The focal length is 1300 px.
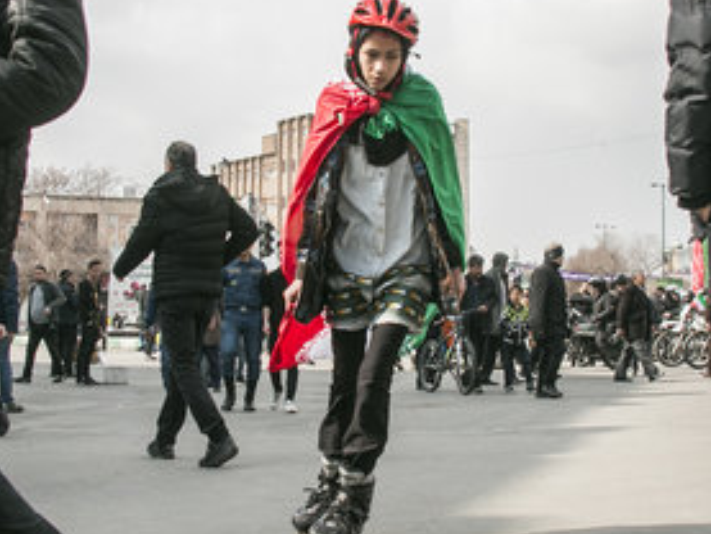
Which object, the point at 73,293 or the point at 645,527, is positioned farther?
the point at 73,293

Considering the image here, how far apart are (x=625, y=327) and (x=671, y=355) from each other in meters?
8.34

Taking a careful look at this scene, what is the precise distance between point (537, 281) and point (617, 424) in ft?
22.8

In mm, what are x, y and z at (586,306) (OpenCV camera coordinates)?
(5133, 881, 28874)

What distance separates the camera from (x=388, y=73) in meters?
5.14

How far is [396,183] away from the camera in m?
5.17

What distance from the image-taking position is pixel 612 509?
19.3 ft

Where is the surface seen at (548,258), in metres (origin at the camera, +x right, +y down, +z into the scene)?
(2.70, -0.13, 18.21)

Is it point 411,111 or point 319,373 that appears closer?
point 411,111

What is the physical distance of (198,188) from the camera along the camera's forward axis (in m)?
8.90

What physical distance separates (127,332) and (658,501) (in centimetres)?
4818

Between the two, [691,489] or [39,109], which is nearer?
[39,109]

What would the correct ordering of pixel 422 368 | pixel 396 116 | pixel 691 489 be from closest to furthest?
1. pixel 396 116
2. pixel 691 489
3. pixel 422 368

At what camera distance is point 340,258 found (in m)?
5.15

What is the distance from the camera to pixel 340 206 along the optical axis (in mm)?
5177

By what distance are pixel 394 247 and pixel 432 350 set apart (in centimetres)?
1430

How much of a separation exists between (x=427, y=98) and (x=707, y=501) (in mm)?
2347

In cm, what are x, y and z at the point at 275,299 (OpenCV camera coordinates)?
(-95, 38, 1567)

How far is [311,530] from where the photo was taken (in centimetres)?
456

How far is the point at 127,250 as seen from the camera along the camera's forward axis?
322 inches

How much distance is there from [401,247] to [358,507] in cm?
104

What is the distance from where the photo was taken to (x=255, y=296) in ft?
49.9

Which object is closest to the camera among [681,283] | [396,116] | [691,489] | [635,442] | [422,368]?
[396,116]
